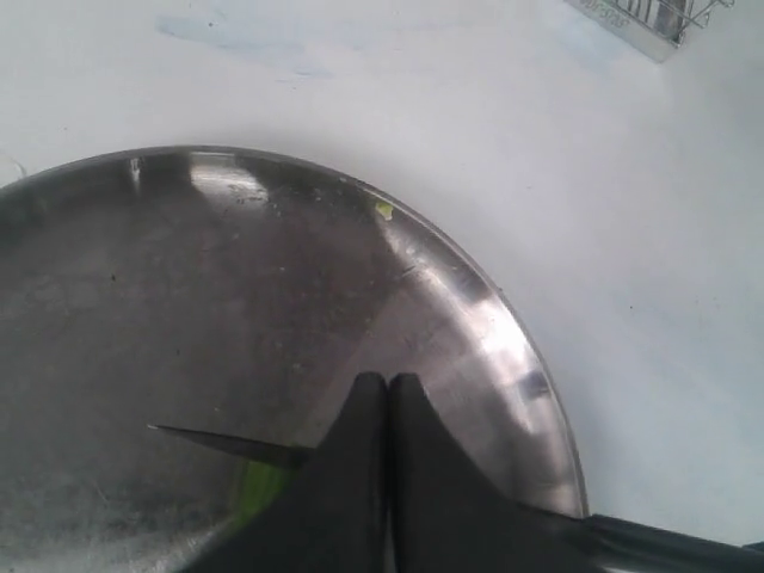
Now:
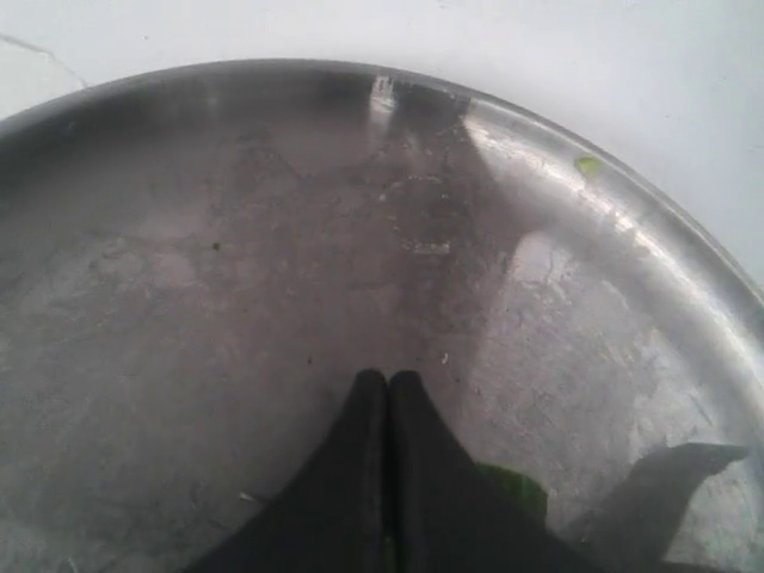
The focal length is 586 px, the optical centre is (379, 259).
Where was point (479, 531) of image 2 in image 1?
on the gripper
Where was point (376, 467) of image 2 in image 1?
on the gripper
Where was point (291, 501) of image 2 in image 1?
on the gripper
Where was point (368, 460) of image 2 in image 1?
on the gripper
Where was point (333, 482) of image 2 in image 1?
on the gripper
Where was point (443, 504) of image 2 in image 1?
on the gripper
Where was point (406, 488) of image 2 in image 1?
on the gripper
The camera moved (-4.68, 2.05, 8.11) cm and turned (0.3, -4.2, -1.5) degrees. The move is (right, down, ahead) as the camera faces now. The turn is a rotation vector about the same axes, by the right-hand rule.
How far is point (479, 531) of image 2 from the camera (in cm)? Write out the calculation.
Same point in image 1: it moves with the camera, so can't triangulate
Depth ≈ 6.6 cm
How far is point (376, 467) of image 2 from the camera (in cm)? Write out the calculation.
Same point in image 1: it moves with the camera, so can't triangulate
Depth ≈ 8.3 cm
